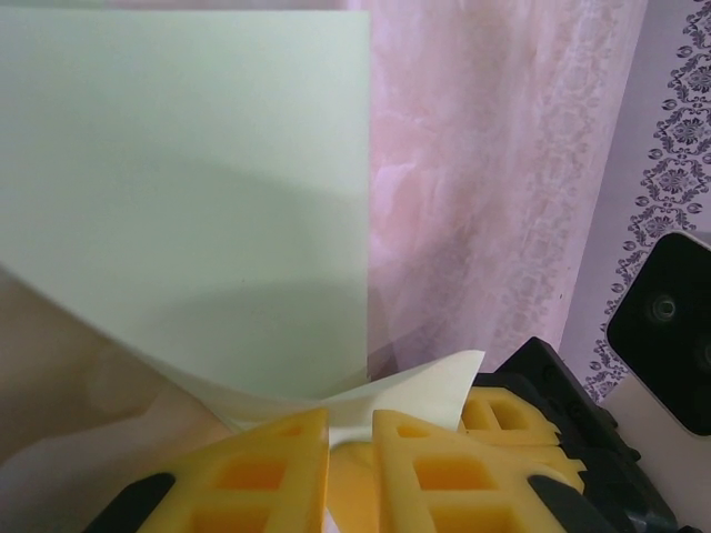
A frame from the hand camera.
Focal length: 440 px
Q1. How far is the spot at column 606, row 484 from me, looking through this camera in cm? Tell me briefly.
A1. 10.0 cm, roughly.

Q2. In terms of depth, which comes first from the camera: the spot at column 576, row 349 or the spot at column 154, row 53? Tell me briefly.
A2. The spot at column 154, row 53, it seems.

Q3. I want to know how far the spot at column 308, row 301 is from the camera. Measure in cm. Tell me briefly.
A3. About 10.3 cm.

